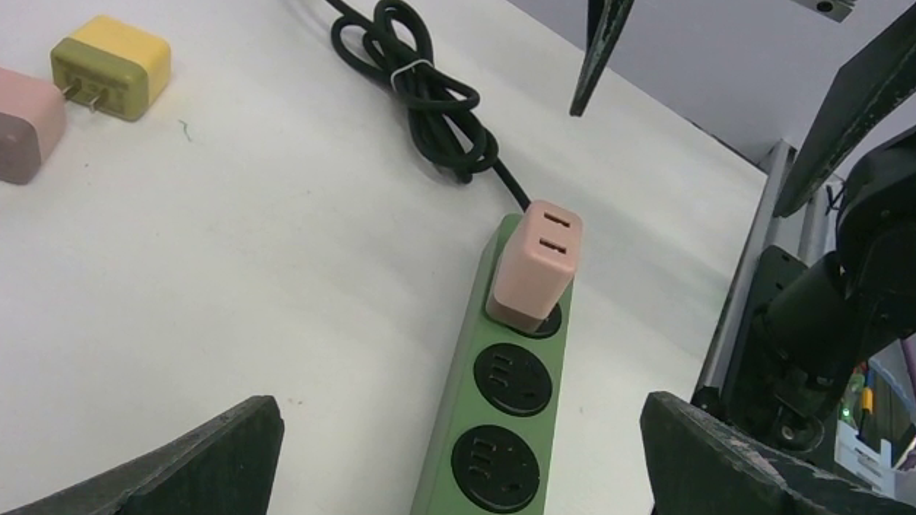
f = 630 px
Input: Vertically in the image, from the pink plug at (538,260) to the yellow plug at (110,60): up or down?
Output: up
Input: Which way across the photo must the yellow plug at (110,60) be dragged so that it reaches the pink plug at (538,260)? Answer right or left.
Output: right
